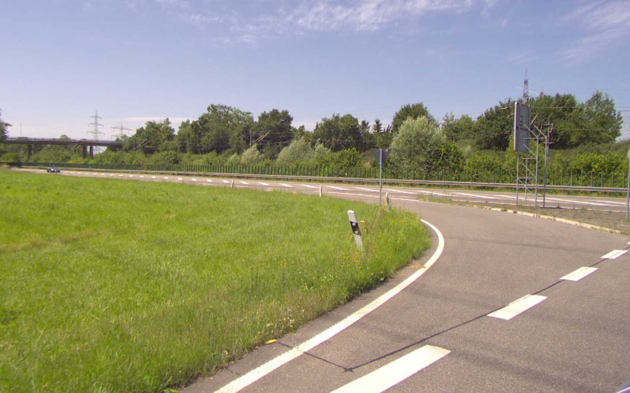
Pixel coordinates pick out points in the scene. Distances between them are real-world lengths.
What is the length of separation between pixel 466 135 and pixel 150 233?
254 feet

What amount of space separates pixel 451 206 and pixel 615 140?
5021 centimetres

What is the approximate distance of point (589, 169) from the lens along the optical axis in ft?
131

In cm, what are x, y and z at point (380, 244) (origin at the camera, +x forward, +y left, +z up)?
(861, -124, -88)

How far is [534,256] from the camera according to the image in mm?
9597

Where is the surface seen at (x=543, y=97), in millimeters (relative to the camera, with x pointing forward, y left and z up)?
(71885, -35321, 15022)

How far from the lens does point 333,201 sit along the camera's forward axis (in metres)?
24.9

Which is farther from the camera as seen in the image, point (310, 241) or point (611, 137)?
point (611, 137)

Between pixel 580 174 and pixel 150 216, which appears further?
pixel 580 174

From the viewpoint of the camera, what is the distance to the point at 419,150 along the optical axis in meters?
49.3

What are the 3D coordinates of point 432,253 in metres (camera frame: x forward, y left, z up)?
(9.81, -2.50, -1.19)

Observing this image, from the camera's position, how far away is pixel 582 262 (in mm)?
9062

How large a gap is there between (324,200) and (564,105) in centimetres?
5805

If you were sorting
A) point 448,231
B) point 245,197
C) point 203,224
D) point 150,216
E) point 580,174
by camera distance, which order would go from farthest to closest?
1. point 580,174
2. point 245,197
3. point 150,216
4. point 203,224
5. point 448,231

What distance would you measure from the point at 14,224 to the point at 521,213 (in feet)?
66.1

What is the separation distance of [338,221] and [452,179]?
101 ft

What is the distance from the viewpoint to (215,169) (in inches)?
2695

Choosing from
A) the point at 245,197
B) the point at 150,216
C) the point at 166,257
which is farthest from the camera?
the point at 245,197

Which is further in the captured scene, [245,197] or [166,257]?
[245,197]

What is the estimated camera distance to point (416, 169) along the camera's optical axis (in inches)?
1922

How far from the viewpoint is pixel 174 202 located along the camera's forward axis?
22.8 meters

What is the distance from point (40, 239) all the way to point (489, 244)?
11.2m

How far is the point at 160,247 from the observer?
34.6 ft
